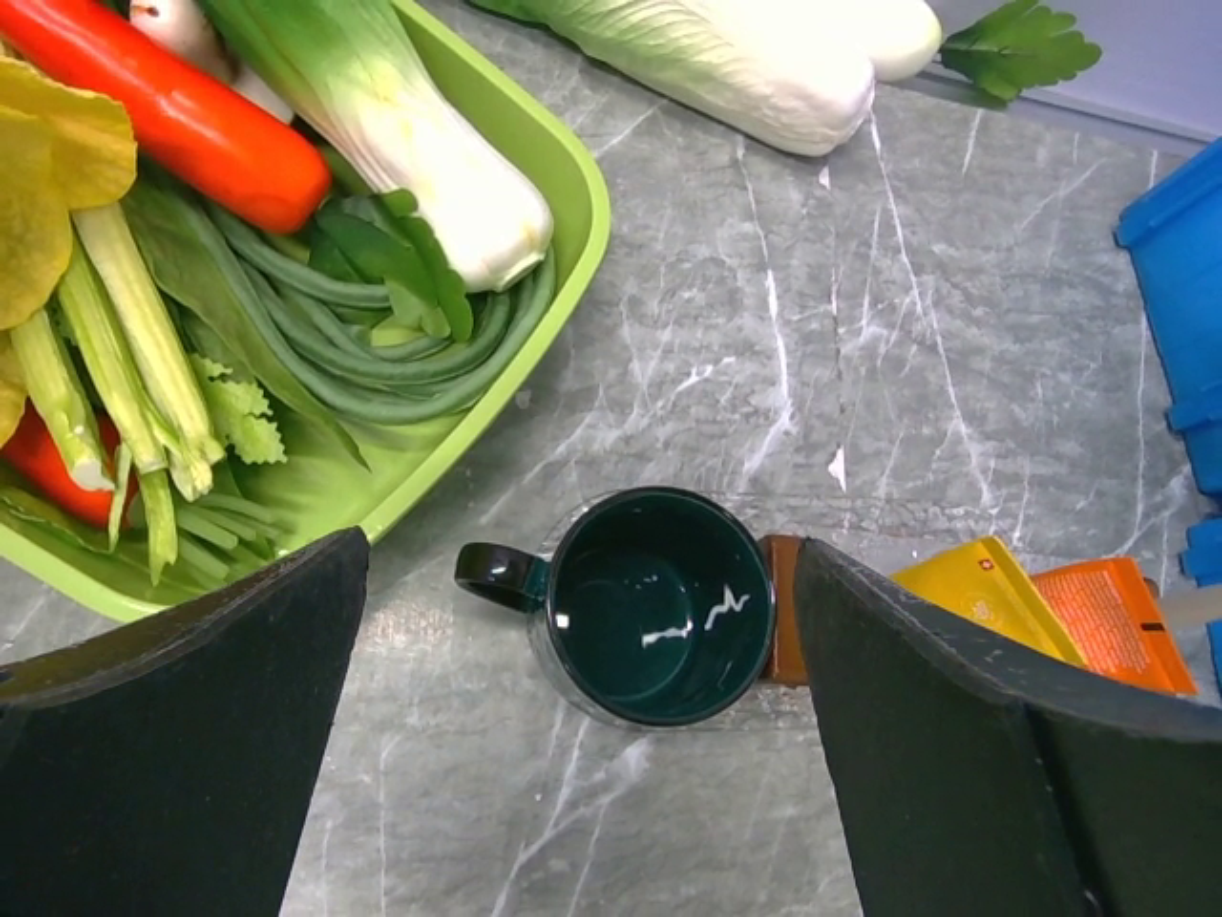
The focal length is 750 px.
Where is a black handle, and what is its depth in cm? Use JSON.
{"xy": [499, 574], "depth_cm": 28.2}
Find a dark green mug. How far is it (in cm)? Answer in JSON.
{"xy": [652, 606], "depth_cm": 35.4}
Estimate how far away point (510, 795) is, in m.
0.33
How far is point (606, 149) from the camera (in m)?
0.45
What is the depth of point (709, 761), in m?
0.35
